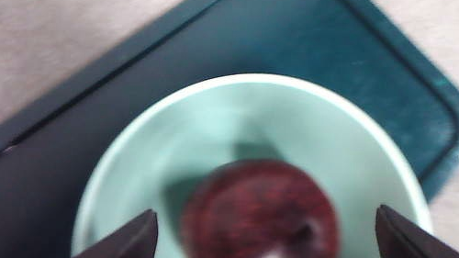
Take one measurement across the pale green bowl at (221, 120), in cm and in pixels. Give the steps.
Physical span: about 12.3 cm
Opposite edges: (80, 206), (426, 206)
Apparent span = 426 - 80 = 346 px
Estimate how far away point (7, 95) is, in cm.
19.9
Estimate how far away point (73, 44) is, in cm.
21.2
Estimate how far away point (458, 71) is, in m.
0.249
